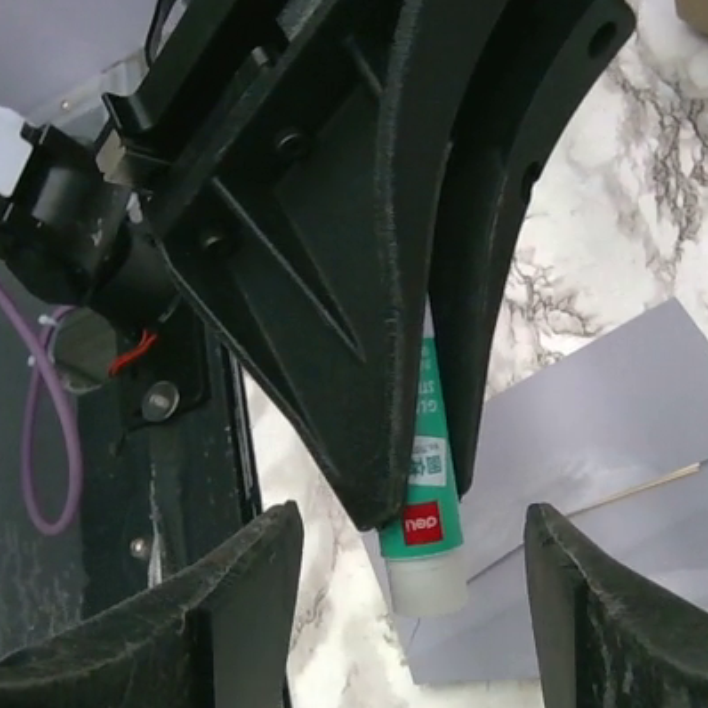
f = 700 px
**Question:** L/R offset to the cap from the tips?
**Answer:** Right 0.004 m.

